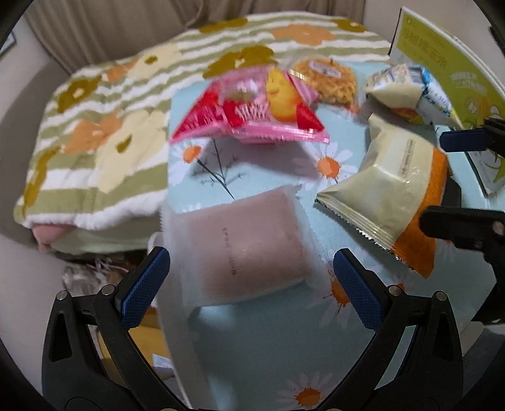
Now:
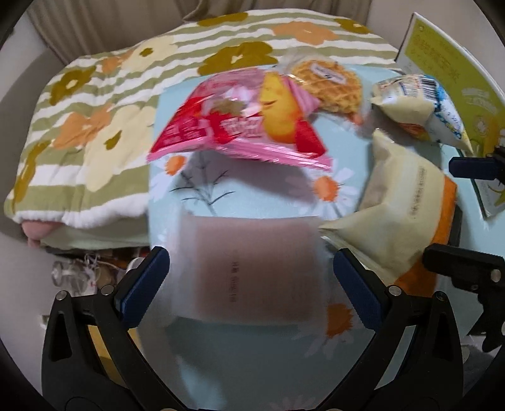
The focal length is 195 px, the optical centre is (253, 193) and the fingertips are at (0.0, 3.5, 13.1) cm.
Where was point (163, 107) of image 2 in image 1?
[177, 106]
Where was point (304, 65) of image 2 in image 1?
[303, 63]
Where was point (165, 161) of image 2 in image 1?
[182, 151]
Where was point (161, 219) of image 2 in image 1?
[181, 201]
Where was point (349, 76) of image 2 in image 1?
[344, 71]
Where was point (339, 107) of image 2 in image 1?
[336, 98]
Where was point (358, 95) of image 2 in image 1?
[353, 86]
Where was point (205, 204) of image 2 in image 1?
[221, 185]
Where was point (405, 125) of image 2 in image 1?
[397, 110]
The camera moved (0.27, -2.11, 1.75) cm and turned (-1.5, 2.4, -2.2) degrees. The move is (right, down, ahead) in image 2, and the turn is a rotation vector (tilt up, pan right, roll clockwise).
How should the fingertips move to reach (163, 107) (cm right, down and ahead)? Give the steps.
Match in image 1: (177, 106)
Lens distortion: significant, but it mostly cancels in the depth
Without the rotation = (177, 106) rotated by (1.5, -2.4, 2.2) degrees = (170, 95)
Parallax in y = 95 - 107 = -12 px
Pixels from centre = 95 - 193 = -98 px
Depth = (focal length · move down - pixels from centre · move ahead) / parallax = (195 · (-2.11) - (-98) · 1.75) / (-12) = (-411.45 - (-171.5)) / (-12) = -239.95 / (-12) = 20.0 cm
Right of the camera ≈ -10.9 cm
Down from the camera ≈ -10.4 cm
Offset = (right, down, depth) - fingertips = (-10.9, -10.4, 20.0) - (0.0, 3.5, 13.1) = (-10.9, -13.9, 6.9) cm
If I closed now, would that point be between the fingertips? no
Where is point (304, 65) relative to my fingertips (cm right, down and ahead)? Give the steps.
Match in image 1: (303, 63)
Lens distortion: too large to triangulate
Estimated depth ≈ 17.2 cm
Right of the camera ≈ 5.5 cm
Down from the camera ≈ -13.8 cm
Offset = (right, down, depth) - fingertips = (5.5, -13.8, 17.2) - (0.0, 3.5, 13.1) = (5.5, -17.3, 4.1) cm
If I closed now, would that point be between the fingertips? no
